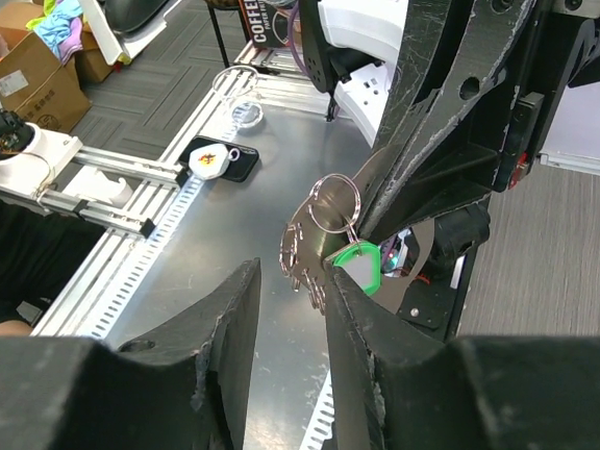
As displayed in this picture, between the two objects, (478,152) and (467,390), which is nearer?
(467,390)

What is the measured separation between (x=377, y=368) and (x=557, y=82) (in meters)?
0.171

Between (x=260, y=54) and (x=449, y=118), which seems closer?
(x=449, y=118)

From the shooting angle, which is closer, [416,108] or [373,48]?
[416,108]

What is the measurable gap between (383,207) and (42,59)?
235.0cm

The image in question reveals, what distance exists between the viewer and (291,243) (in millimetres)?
158

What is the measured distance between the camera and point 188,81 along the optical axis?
2230 millimetres

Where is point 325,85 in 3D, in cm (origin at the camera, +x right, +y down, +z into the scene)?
(3.2, -17.6, 51.4)

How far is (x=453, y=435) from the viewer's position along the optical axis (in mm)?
38

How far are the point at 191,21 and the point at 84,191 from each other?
2.204 m

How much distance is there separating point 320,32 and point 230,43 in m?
1.972

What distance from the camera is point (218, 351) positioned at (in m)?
0.072

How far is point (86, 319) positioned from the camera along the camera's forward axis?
637mm

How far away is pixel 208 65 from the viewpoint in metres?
2.283

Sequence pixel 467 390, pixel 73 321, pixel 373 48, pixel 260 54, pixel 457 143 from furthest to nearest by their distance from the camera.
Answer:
pixel 260 54 > pixel 73 321 > pixel 373 48 > pixel 457 143 > pixel 467 390

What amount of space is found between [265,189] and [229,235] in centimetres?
10.8

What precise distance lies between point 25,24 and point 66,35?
0.361m

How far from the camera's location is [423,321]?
546 mm

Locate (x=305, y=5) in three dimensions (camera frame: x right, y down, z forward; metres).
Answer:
(0.006, -0.243, 0.447)

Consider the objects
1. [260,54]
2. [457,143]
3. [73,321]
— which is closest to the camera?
[457,143]

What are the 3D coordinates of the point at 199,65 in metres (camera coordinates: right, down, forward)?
(-0.572, -0.909, 2.300)

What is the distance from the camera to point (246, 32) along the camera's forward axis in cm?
110.5

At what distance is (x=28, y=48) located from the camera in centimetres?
189.7
